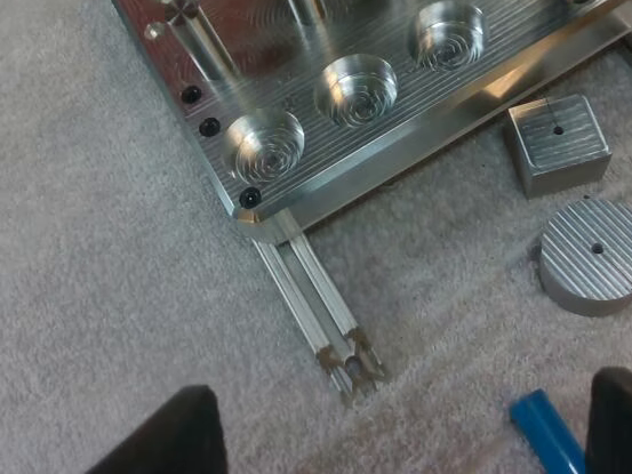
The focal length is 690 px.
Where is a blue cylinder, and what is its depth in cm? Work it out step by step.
Position in the image: (534, 416)
Edge pixels: (533, 448), (566, 426)
Apparent span = √((566 - 533)² + (448 - 426)²) = 40 px
Real span ≈ 1.7 cm
Distance from the camera = focal length · real span / apparent span = 690 · 1.7 / 40 = 29.3 cm
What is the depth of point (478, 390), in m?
0.328
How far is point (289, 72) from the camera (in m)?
0.345
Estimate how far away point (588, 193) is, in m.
0.358
